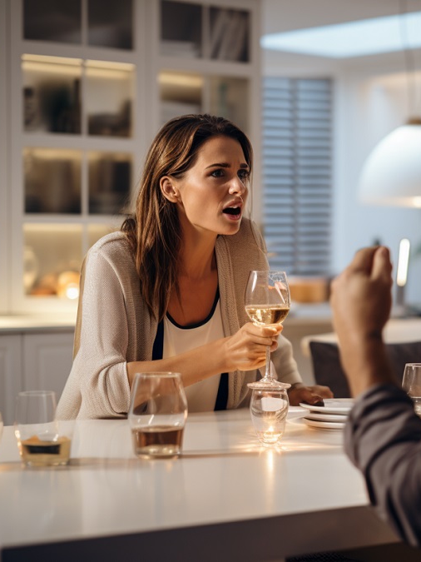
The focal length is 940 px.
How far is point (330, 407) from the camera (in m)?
1.938
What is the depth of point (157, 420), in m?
1.473
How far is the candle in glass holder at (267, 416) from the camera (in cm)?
166.2
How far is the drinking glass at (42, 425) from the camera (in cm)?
144.7
